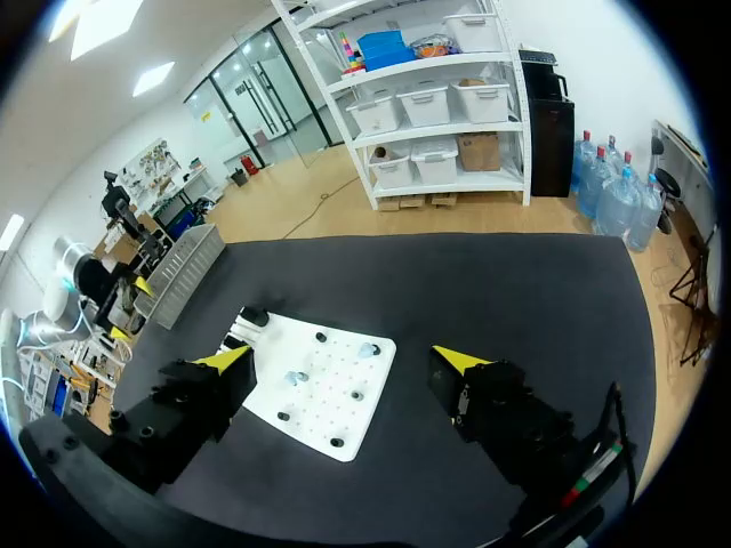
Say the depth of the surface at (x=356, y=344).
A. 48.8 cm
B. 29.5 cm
B
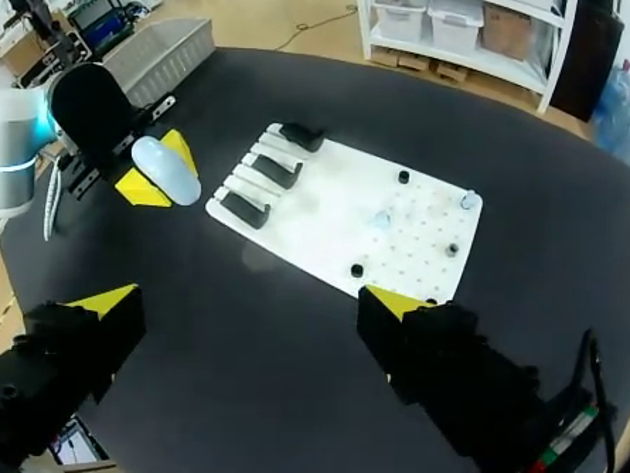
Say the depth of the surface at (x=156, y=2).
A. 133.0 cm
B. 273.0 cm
B
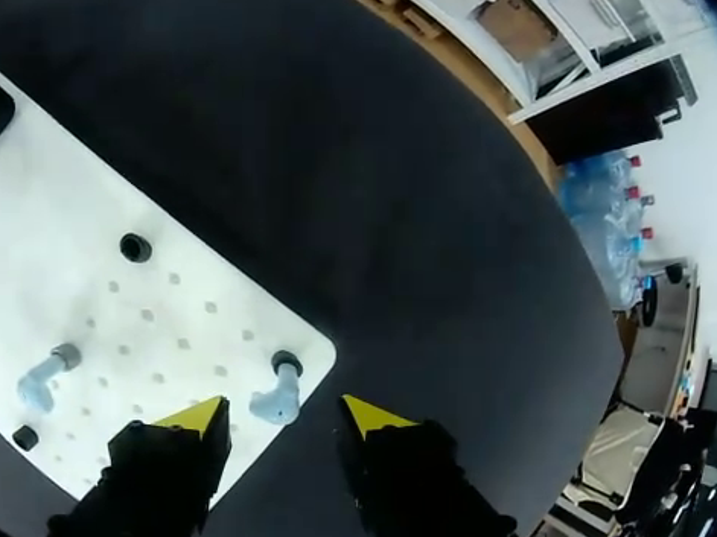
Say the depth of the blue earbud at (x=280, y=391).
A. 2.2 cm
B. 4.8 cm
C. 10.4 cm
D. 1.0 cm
C
